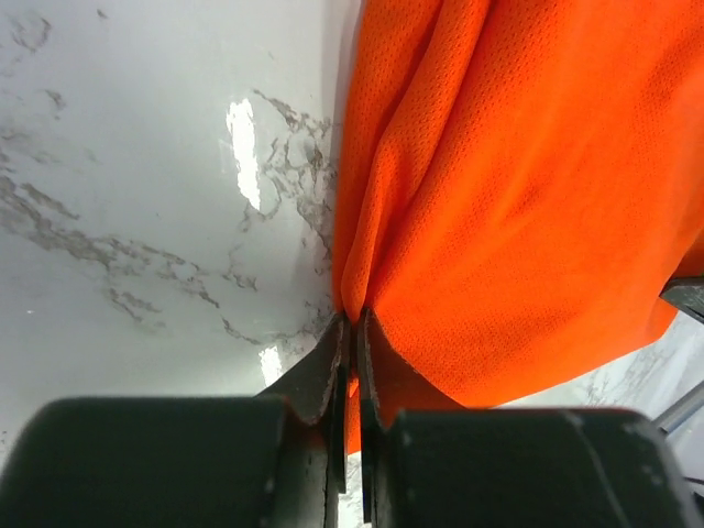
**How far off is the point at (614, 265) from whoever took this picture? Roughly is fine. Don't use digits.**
Twenty centimetres.

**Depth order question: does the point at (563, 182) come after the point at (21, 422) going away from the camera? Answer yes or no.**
Yes.

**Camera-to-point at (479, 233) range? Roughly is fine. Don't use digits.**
Fifteen centimetres.

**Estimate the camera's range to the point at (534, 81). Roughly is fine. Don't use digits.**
Thirteen centimetres.

